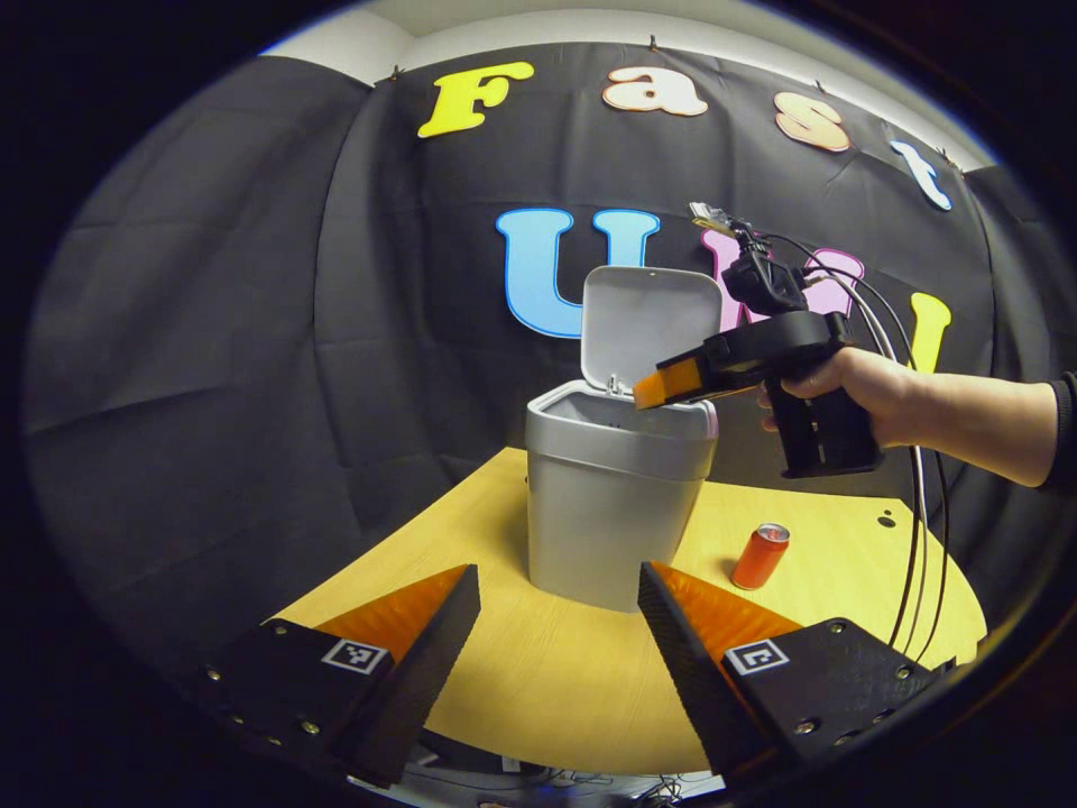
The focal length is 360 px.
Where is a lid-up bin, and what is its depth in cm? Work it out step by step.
Position in the image: (619, 461)
Edge pixels: (527, 435), (716, 442)
Apparent span = sqrt((716 - 527)**2 + (442 - 435)**2) = 189 px
Real span ~ 19.2 cm
Depth = focal length * real span / apparent span = 360 * 19.2 / 189 = 36.6 cm
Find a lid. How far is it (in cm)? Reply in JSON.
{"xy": [650, 306], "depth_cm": 46.4}
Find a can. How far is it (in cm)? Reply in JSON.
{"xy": [764, 551], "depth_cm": 43.2}
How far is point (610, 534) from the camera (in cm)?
38.2
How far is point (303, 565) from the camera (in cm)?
72.1
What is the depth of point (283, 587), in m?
0.65
